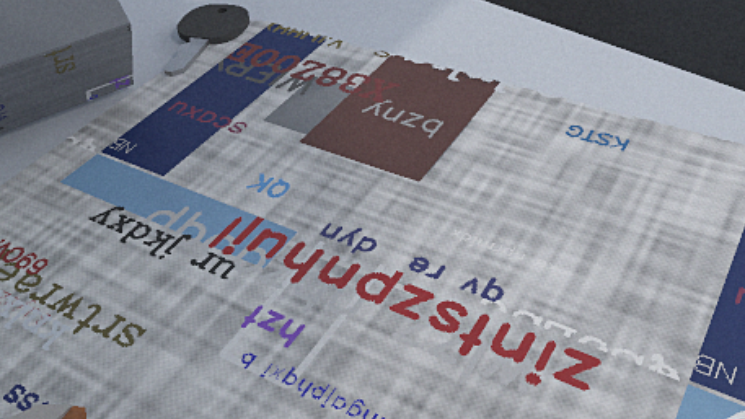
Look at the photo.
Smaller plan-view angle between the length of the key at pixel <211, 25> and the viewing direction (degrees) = 21
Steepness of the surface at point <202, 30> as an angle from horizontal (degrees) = 1
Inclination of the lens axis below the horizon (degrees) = 42
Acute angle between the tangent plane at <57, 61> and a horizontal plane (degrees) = 55
